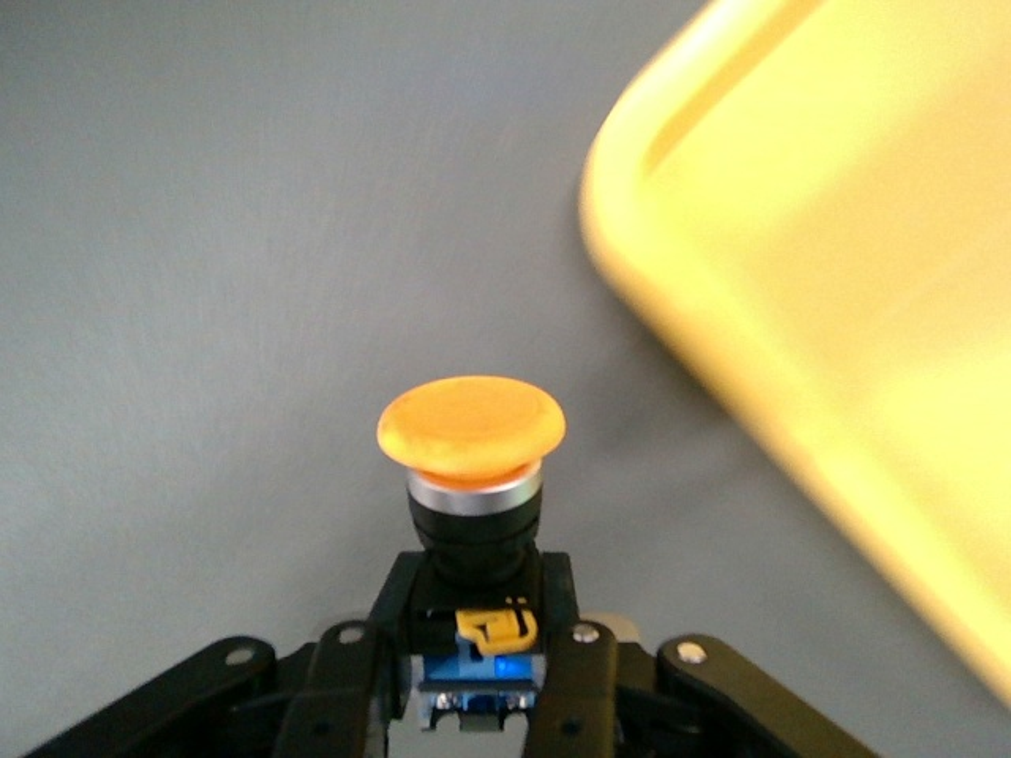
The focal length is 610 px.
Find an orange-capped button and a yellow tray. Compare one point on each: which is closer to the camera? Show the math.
Orange-capped button: pixel (468, 433), depth ≈ 11.7 cm
Yellow tray: pixel (798, 177), depth ≈ 21.1 cm
Depths: 11.7 < 21.1
Closer: orange-capped button
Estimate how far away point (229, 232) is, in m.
0.226
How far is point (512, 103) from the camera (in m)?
0.209
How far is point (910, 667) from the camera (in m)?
0.283
